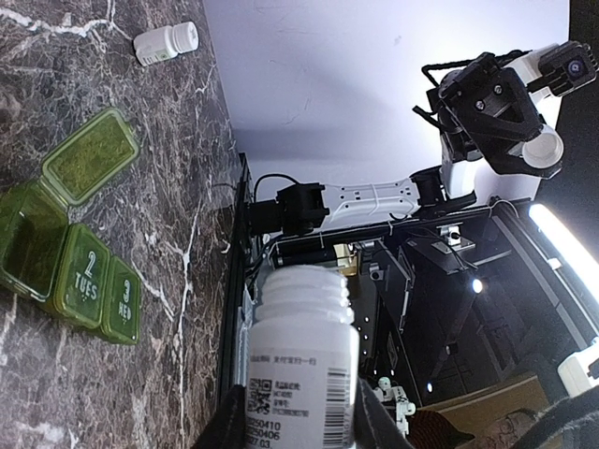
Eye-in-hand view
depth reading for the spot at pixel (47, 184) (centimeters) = 9.9
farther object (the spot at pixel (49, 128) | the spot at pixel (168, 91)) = spot at pixel (168, 91)
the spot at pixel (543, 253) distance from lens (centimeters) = 65.3
